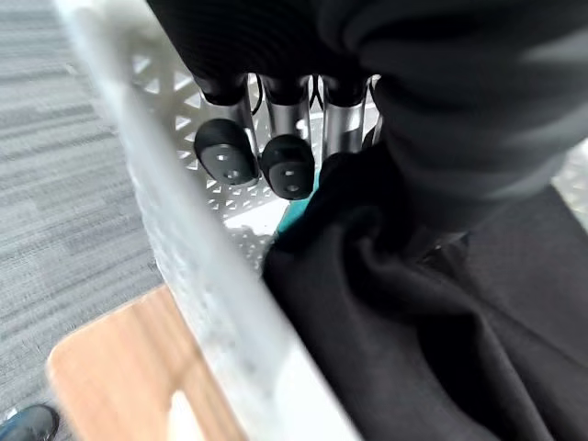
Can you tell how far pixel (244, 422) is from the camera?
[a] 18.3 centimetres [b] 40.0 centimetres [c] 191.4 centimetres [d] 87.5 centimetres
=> [a] 18.3 centimetres
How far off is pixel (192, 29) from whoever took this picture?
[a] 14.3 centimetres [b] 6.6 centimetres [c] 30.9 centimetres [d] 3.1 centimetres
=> [b] 6.6 centimetres
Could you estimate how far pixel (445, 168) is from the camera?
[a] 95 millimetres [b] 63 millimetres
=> [b] 63 millimetres
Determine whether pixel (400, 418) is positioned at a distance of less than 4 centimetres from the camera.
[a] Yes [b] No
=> [b] No
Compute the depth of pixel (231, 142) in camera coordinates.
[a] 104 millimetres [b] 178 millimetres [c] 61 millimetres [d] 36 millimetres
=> [a] 104 millimetres
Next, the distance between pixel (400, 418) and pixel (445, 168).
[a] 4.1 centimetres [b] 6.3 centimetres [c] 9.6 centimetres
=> [b] 6.3 centimetres
